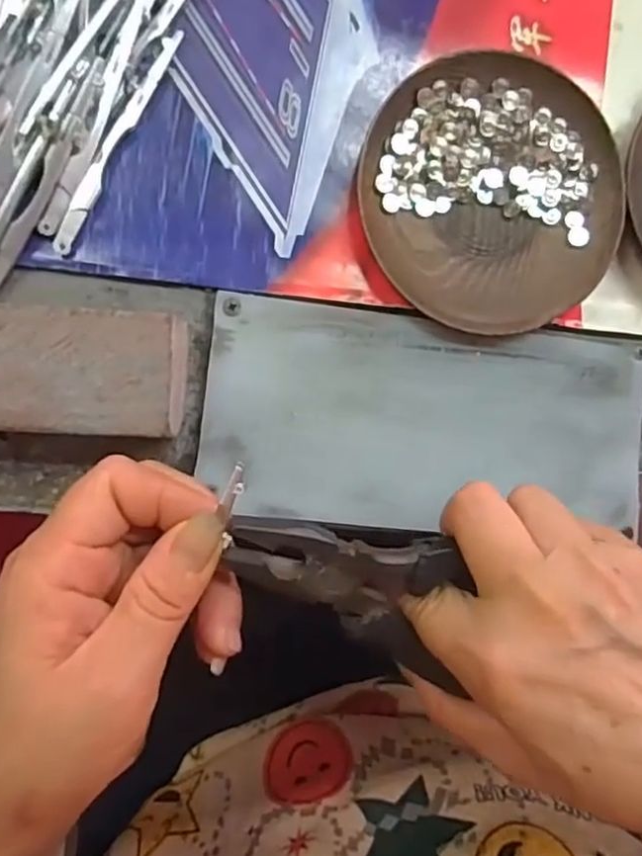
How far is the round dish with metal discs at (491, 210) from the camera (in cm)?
29.0
